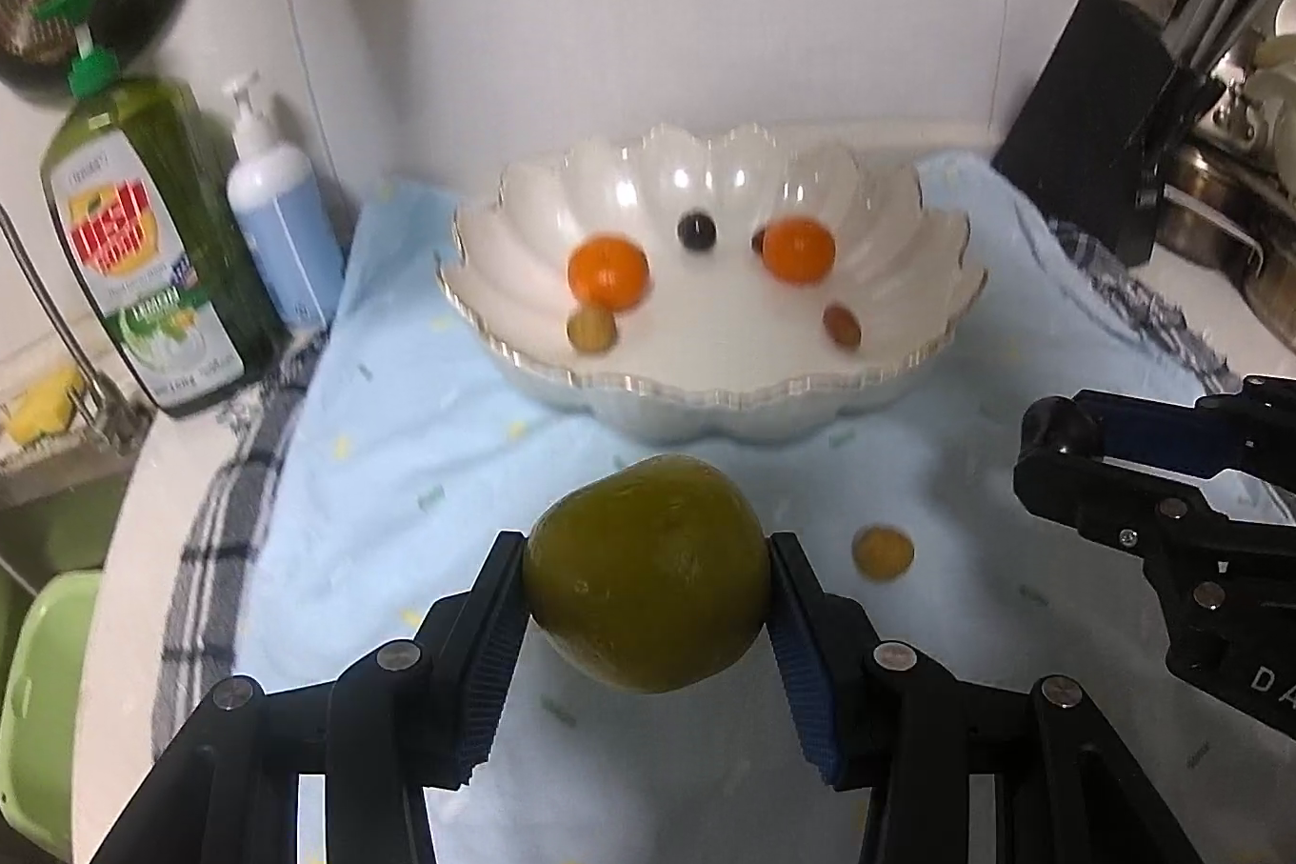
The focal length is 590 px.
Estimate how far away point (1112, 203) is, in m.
0.34
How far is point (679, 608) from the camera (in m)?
0.09
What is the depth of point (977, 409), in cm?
27.0
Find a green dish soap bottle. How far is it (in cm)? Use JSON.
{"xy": [157, 253], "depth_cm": 23.8}
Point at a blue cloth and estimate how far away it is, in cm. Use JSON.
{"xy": [628, 838], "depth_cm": 14.8}
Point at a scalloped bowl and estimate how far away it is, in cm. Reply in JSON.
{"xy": [724, 348], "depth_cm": 31.0}
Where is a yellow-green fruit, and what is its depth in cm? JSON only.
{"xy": [649, 567], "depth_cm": 9.2}
